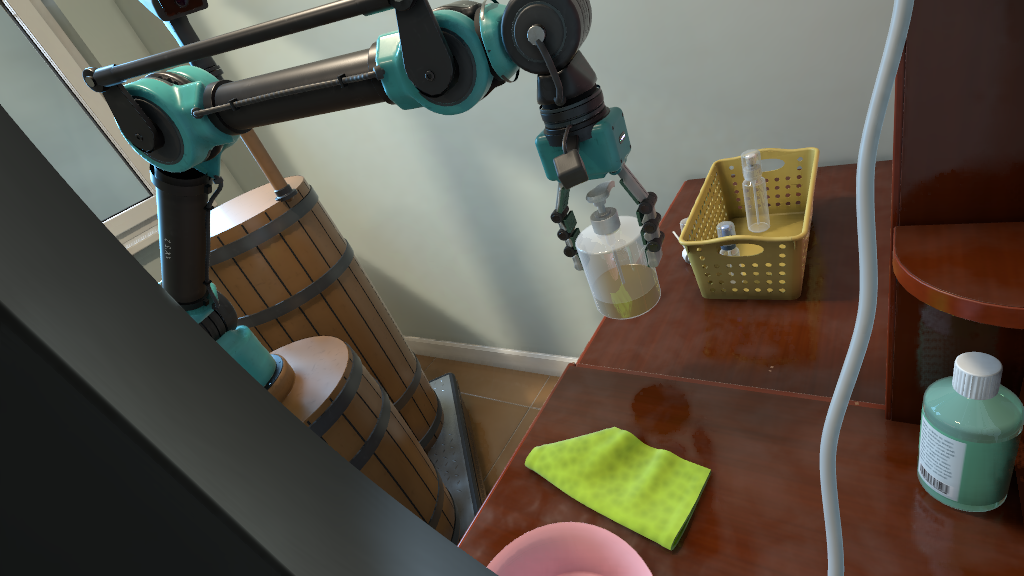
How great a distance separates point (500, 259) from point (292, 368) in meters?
0.774

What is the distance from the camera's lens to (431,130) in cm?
147.2

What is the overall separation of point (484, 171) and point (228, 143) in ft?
2.797

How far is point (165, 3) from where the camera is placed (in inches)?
35.91

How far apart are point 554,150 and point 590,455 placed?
327mm

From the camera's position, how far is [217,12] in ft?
5.319

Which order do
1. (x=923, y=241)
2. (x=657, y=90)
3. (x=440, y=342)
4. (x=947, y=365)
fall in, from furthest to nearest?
(x=440, y=342) → (x=657, y=90) → (x=947, y=365) → (x=923, y=241)

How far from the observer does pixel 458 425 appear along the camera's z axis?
1.624 m

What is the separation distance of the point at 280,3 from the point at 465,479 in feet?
4.794

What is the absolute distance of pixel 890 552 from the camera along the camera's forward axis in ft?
1.312

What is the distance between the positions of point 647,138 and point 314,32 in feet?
3.321

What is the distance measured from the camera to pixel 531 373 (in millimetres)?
1955

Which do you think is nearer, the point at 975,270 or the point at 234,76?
the point at 975,270

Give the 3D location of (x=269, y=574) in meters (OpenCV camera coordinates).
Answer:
(-0.029, 0.034, 0.061)

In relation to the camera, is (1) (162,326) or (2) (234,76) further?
(2) (234,76)

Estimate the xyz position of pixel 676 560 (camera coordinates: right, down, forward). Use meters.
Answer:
(0.146, 0.242, 0.451)

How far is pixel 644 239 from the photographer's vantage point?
554 mm

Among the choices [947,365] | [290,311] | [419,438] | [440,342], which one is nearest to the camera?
[947,365]

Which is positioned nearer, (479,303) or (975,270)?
(975,270)

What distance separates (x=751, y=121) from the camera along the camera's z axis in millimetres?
1024

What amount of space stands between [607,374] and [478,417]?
4.150ft

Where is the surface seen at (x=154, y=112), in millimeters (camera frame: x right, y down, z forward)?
(-419, -206, 596)

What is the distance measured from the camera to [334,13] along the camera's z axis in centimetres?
43.7
